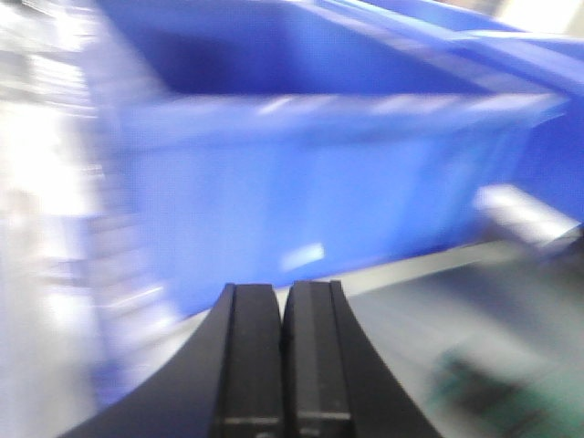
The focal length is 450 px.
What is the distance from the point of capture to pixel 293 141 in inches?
11.26

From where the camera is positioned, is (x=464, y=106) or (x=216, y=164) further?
(x=464, y=106)

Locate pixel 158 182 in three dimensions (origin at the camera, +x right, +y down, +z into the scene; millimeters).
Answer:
(-71, -9, 257)

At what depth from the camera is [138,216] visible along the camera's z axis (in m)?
0.27

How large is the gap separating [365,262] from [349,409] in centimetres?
31.9

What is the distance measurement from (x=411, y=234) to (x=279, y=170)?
0.16 m

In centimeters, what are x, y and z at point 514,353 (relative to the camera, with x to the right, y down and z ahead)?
(16.8, 11.3, 33.0)

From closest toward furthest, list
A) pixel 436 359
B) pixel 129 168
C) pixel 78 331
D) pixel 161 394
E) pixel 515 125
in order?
pixel 161 394 → pixel 129 168 → pixel 78 331 → pixel 436 359 → pixel 515 125

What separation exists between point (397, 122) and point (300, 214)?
0.10 metres

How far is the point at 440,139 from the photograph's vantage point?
0.36 meters

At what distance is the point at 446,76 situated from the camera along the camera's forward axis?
1.621ft

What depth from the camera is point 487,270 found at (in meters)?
0.42

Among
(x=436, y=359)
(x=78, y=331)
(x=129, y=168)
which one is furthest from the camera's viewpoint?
(x=436, y=359)

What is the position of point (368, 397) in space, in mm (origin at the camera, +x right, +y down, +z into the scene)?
(14, 33, 74)

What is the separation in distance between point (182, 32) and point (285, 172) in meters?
0.45

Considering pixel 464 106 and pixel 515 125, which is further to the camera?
pixel 515 125

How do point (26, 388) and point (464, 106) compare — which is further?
point (464, 106)

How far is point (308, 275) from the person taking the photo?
1.171 ft

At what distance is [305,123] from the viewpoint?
0.28 m

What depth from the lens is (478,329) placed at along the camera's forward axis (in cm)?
34.9

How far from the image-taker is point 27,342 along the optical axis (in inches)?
10.86

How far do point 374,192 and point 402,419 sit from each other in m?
0.30

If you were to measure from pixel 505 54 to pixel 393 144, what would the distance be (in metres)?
0.25
